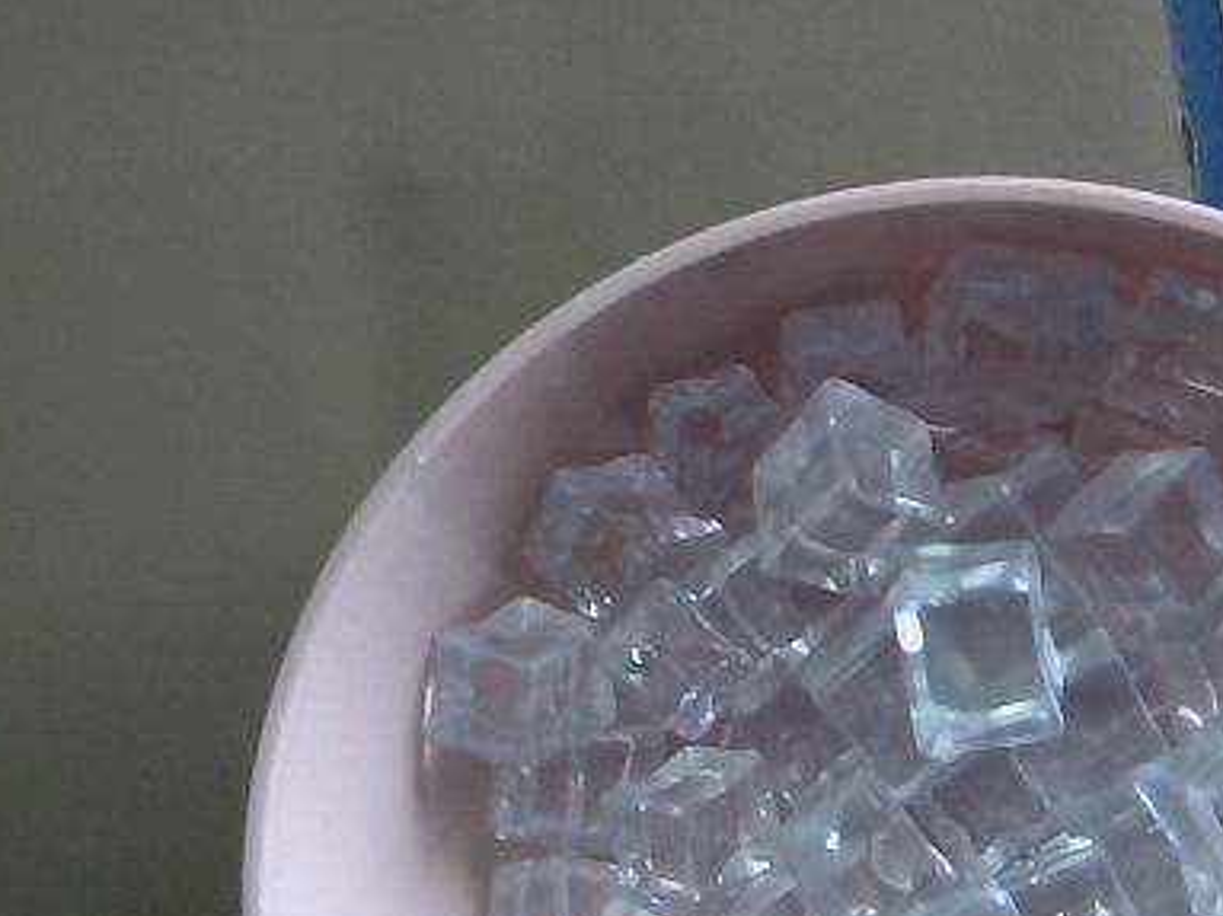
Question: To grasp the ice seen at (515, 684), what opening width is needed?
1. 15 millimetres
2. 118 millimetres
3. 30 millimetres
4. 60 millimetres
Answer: 3

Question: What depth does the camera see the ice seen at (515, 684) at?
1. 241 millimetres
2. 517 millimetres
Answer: 1

